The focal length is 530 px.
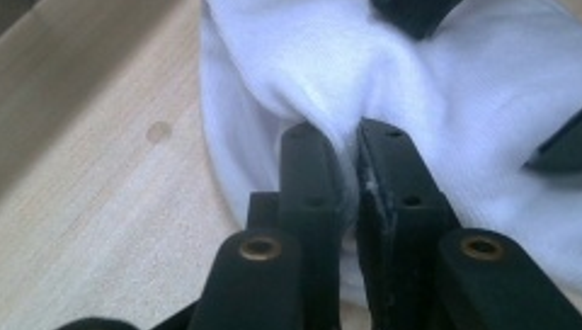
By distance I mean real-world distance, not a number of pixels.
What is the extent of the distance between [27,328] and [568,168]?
109 millimetres

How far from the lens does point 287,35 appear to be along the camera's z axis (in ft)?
0.319

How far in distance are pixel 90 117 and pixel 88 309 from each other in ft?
0.158

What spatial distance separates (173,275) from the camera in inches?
4.83

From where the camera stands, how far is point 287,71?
92 millimetres

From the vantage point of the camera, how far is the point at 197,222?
12.9cm

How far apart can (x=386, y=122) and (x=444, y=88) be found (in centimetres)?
1.5

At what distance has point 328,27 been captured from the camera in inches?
3.86

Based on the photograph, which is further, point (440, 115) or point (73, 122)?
point (73, 122)

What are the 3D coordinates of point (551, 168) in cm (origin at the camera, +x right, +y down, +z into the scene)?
(3.6, 0.0, 7.3)

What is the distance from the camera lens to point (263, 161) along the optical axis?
0.346ft

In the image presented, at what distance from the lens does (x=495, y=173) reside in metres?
0.097

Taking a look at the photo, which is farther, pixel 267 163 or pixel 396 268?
pixel 267 163

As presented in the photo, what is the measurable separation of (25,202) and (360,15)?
0.089m

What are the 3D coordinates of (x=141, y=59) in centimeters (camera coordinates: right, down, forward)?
(-4.2, -2.9, 14.5)

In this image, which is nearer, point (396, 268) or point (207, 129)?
point (396, 268)

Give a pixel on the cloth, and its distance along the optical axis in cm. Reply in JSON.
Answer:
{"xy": [505, 105], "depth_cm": 10.8}

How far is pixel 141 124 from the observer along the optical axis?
137mm
